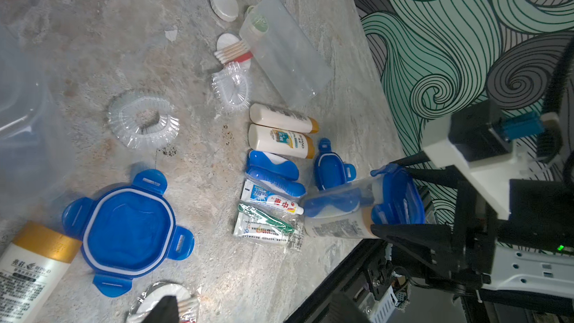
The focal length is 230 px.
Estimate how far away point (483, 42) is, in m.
0.528
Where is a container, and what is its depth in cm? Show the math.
Location: (129, 232)
Endpoints: (108, 191), (147, 273)
Apparent size = √((147 − 108)² + (273 − 191)²) = 91 px
True size ≈ 8.5 cm
Distance = focal length × true size ÷ apparent size = 230 × 8.5 ÷ 91 = 21.5 cm
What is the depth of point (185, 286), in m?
0.259
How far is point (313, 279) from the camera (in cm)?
36.9
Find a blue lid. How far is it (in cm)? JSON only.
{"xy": [334, 172], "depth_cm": 43.4}
